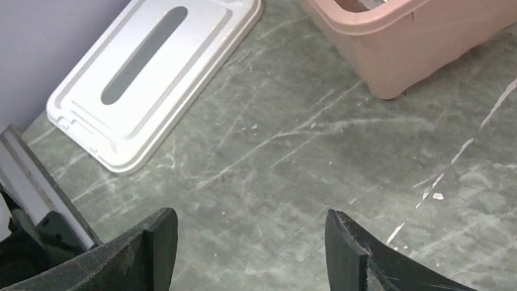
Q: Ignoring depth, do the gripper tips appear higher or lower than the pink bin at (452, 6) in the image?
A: lower
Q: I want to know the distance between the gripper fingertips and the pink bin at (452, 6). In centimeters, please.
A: roughly 27.3 cm
